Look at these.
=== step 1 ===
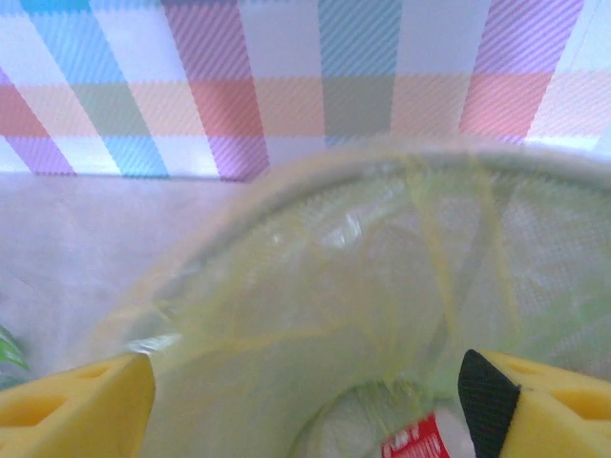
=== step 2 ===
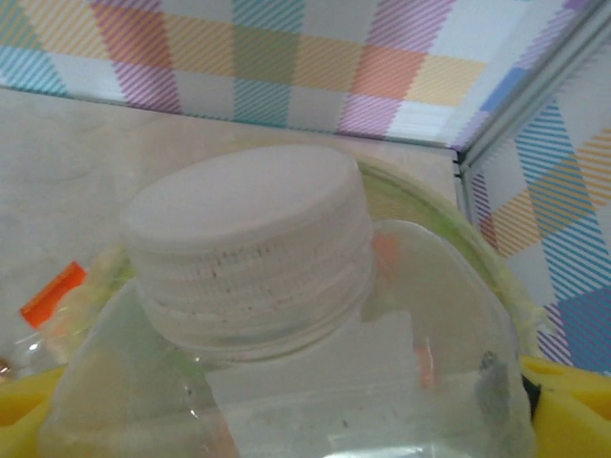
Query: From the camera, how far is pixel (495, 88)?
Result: Roughly 55.7 cm from the viewpoint.
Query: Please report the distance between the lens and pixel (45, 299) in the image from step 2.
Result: Somewhere near 40.7 cm.
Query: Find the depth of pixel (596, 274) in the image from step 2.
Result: Close to 42.9 cm.
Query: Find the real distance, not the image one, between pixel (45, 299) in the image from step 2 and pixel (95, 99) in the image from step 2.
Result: It comes to 34.8 cm.
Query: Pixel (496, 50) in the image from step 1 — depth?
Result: Estimated at 40.7 cm.
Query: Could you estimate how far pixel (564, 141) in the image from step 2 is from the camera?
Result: I'd estimate 49.4 cm.
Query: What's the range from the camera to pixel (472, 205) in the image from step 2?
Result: That's 67.0 cm.
